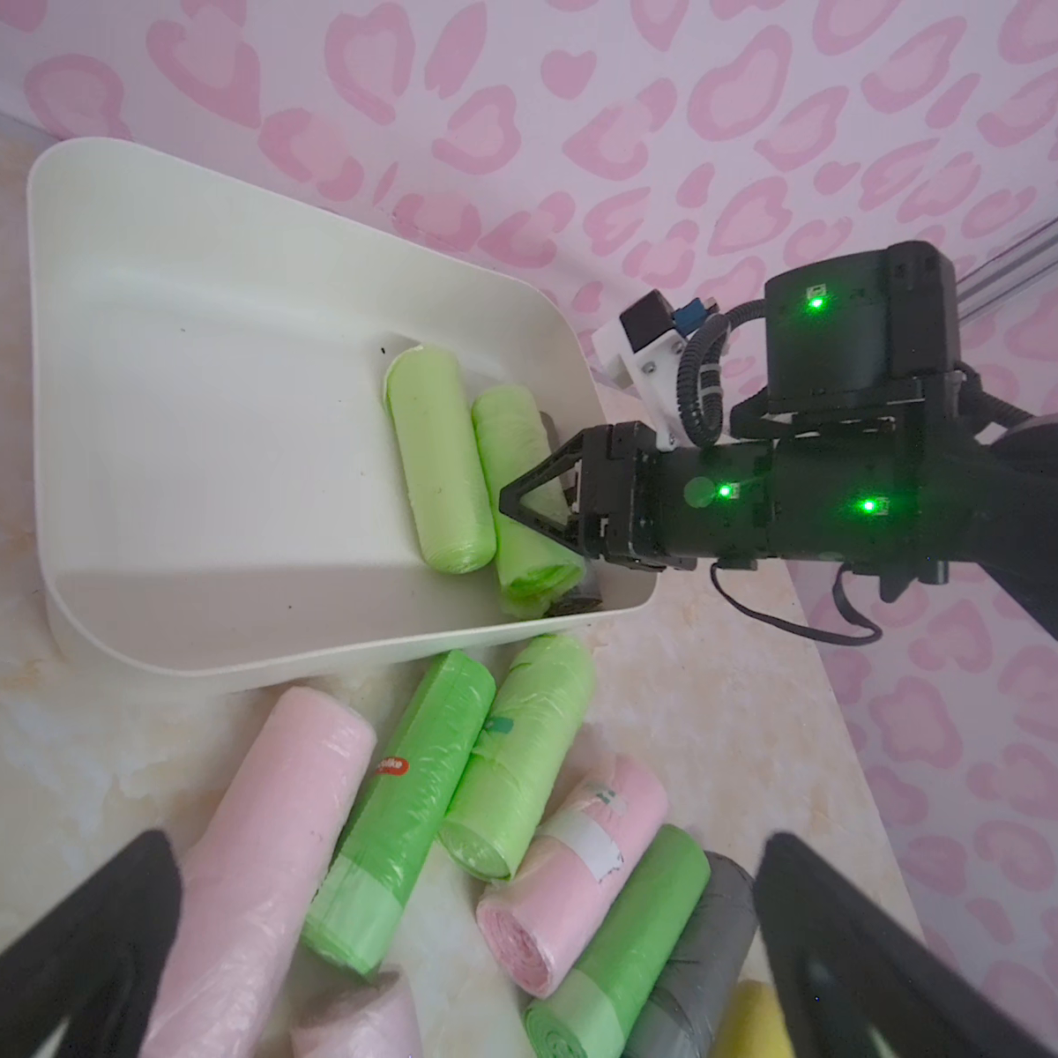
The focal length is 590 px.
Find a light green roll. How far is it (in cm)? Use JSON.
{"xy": [546, 692], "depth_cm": 34.8}
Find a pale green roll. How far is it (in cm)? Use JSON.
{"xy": [422, 383], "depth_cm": 39.5}
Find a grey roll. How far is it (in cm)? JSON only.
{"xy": [687, 979], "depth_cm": 33.4}
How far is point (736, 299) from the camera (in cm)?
61.1
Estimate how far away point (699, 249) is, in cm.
54.9
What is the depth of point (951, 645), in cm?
63.2
